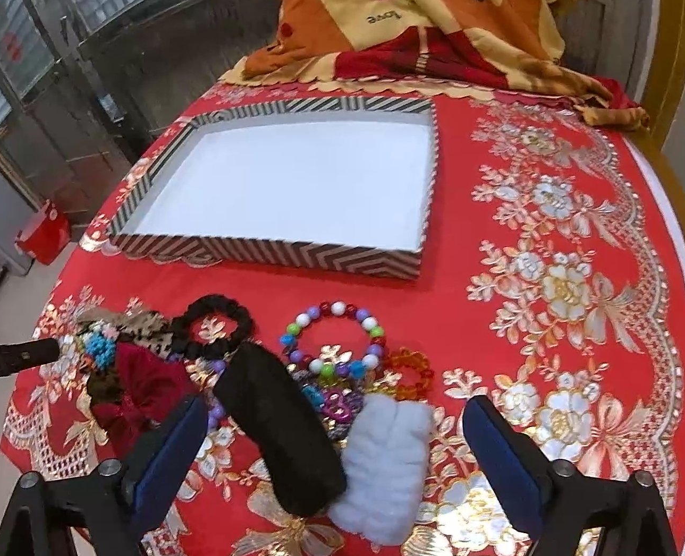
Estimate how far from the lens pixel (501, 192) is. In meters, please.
0.288

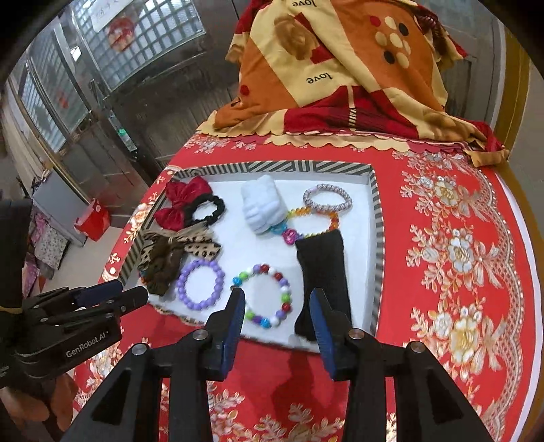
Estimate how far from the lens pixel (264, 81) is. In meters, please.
0.385

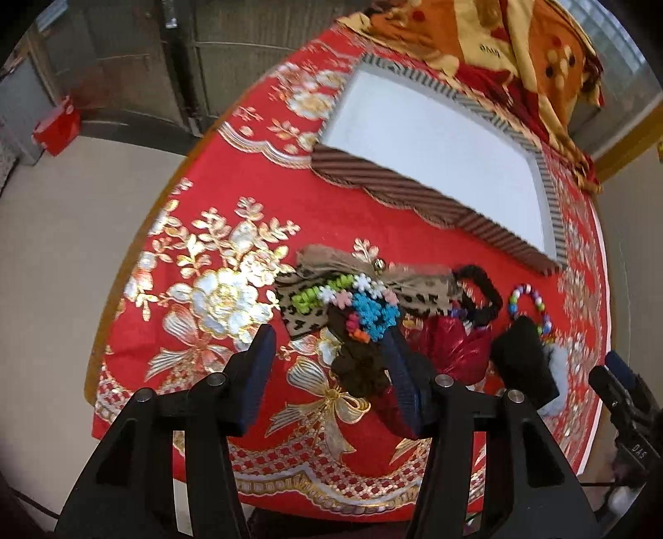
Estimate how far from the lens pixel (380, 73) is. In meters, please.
0.286

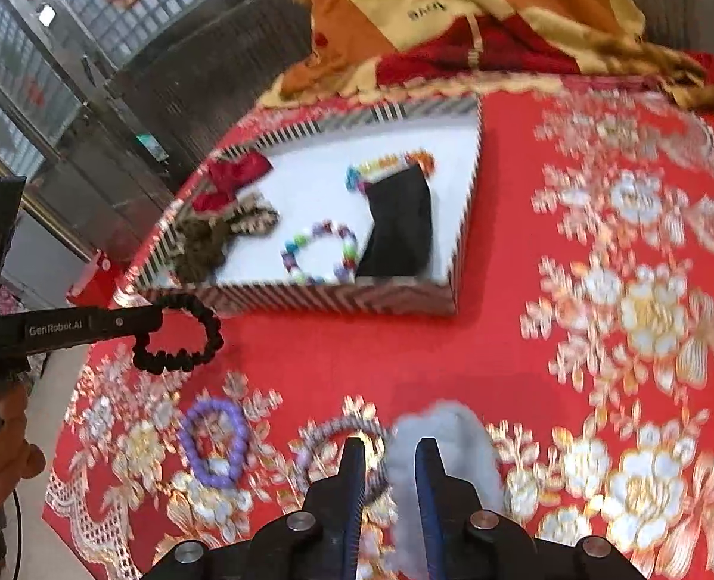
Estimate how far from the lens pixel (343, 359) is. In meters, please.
0.235

